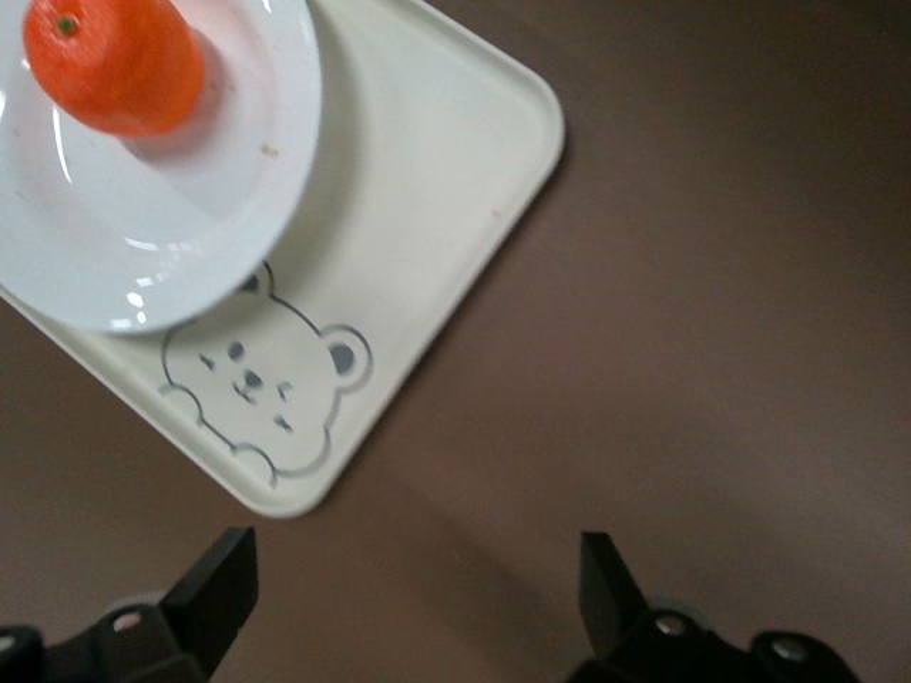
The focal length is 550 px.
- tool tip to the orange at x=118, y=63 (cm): 25.6
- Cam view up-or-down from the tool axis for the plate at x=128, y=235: up
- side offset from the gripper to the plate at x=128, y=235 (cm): 17.3 to the left
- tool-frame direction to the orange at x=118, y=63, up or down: up
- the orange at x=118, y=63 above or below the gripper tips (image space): above
